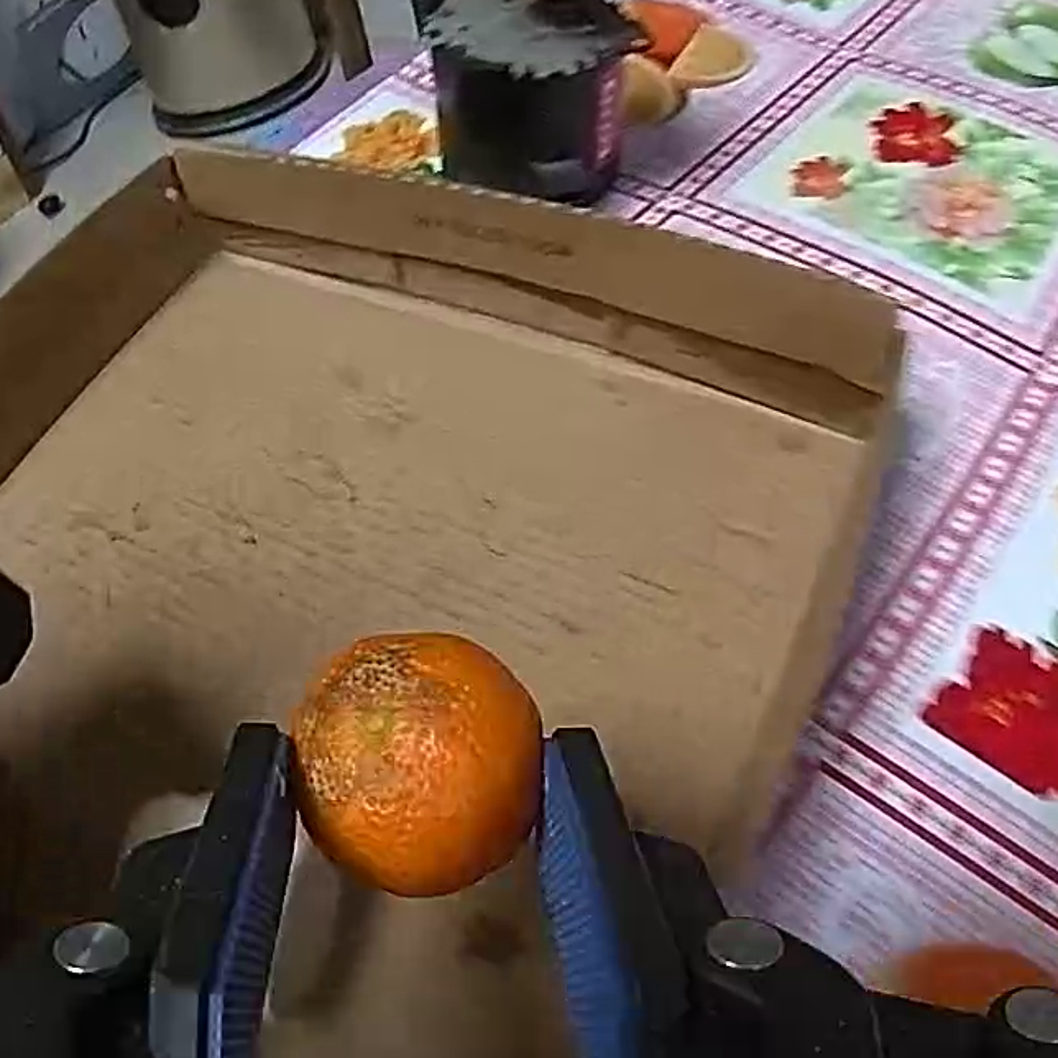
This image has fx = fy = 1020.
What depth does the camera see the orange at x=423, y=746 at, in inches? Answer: Around 4 in.
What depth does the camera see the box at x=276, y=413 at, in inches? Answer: Around 10 in.
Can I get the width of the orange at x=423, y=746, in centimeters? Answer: Around 3 cm.
